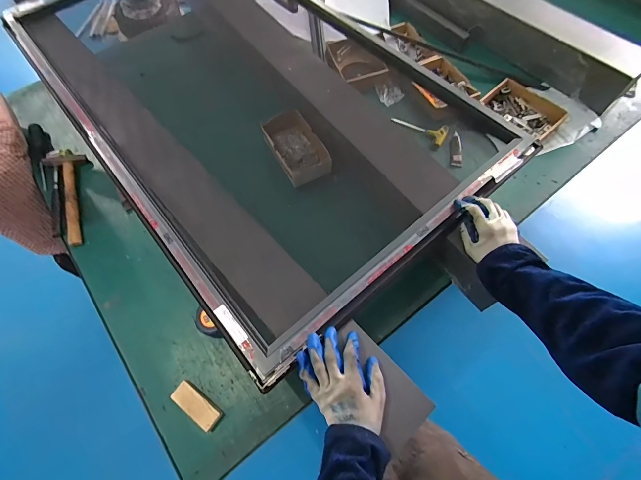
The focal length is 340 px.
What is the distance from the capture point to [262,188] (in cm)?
82.0

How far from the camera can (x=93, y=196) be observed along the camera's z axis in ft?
2.719

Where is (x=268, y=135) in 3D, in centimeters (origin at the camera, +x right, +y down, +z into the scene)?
(-12.5, -25.1, 81.5)

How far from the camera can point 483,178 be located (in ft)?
2.077

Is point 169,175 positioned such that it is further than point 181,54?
No

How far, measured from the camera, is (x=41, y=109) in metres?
0.990

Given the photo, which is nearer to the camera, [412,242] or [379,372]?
[379,372]

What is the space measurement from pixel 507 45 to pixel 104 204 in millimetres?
1208

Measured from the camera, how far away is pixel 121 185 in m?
0.688

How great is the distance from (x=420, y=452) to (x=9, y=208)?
3.517 feet

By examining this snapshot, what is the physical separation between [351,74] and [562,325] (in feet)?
2.838

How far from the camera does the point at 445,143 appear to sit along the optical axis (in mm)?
843

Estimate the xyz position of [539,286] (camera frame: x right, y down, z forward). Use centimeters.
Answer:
(31.1, 6.7, 47.2)

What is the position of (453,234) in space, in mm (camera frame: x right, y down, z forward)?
(243, -10, 612)

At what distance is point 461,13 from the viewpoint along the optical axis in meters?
1.000

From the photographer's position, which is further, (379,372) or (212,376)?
(212,376)

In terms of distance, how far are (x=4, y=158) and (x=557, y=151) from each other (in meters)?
1.324

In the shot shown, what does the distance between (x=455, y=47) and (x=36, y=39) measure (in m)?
1.227

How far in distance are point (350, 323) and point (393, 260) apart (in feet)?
0.419

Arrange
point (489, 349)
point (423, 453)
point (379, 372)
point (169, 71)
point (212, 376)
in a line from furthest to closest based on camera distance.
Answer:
point (169, 71) → point (489, 349) → point (212, 376) → point (423, 453) → point (379, 372)

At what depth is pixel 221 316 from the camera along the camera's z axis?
539 mm

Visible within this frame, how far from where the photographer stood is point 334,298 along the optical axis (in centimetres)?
54.4

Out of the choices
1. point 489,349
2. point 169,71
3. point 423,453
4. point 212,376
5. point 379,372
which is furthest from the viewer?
point 169,71
